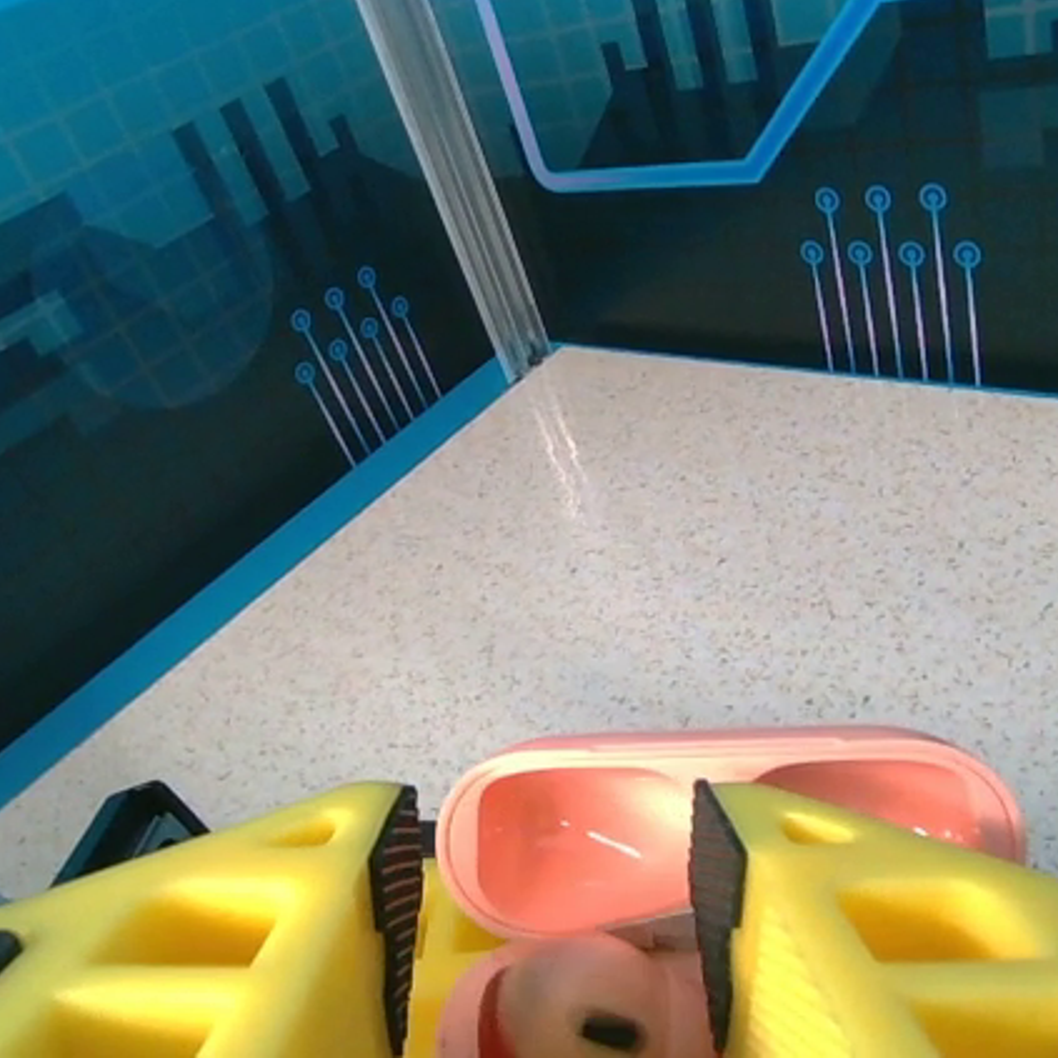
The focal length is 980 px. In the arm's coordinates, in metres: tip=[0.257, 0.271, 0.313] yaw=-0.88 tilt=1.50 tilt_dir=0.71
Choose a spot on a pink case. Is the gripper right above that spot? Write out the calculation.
Pink case: pixel (566, 834)
Spot straight below the gripper: (609, 946)
Error right in the picture ~ -0.002 m
Error up in the picture ~ 0.011 m
Picture right, in the arm's axes = (cos(yaw), sin(yaw)) = (cos(-0.88), sin(-0.88)) = (0.637, -0.771)
Picture up, in the arm's axes = (-sin(yaw), cos(yaw)) = (0.771, 0.637)
Move = error right * picture right + error up * picture up = -0.002 * (0.637, -0.771) + 0.011 * (0.771, 0.637) = (0.007, 0.009) m
Target = tip + move = (0.257, 0.271) + (0.007, 0.009) = (0.264, 0.280) m
Length of the move = sqrt(0.007**2 + 0.009**2) = 0.011 m
Lined up (within 0.02 m)? 0.011 < 0.02, so yes
